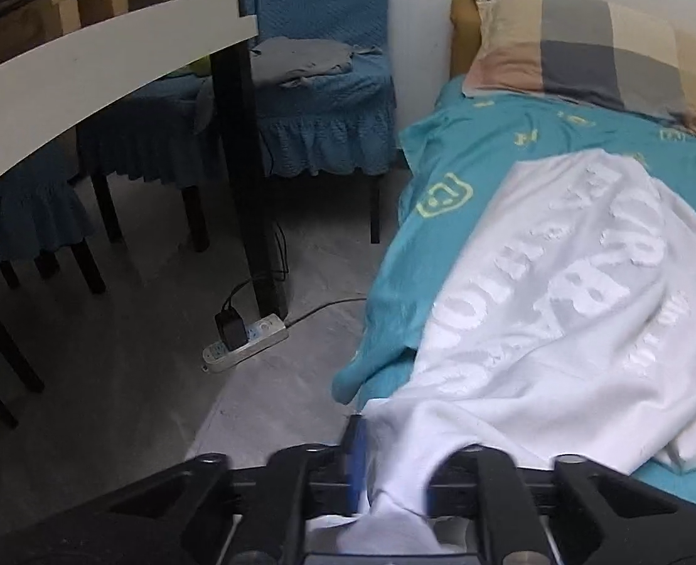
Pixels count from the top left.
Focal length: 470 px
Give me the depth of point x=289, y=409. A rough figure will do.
Close to 83 cm.
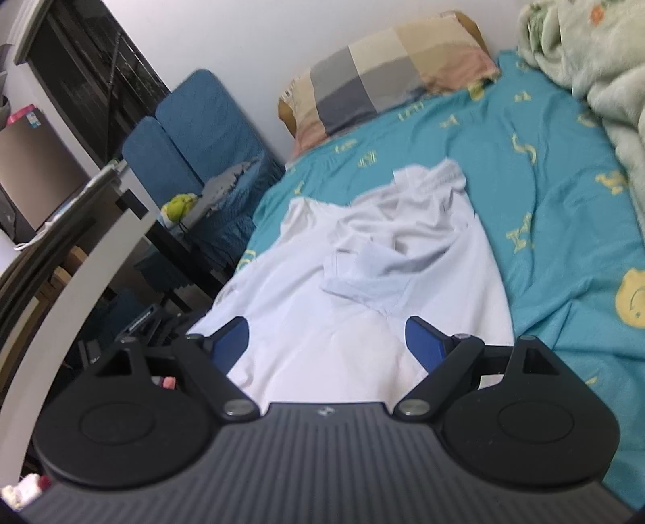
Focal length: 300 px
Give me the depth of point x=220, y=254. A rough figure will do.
Close to 118 cm.
